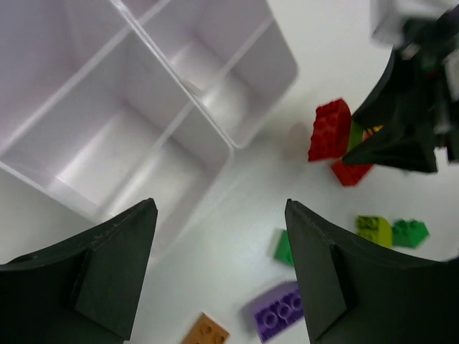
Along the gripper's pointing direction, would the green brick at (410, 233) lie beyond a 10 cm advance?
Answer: No.
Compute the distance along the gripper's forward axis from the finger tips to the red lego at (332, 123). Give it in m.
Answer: I'd say 0.128 m.
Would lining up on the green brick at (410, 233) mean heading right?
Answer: Yes.
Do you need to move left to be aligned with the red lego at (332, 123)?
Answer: No.
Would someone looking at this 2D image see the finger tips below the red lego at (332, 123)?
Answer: Yes.
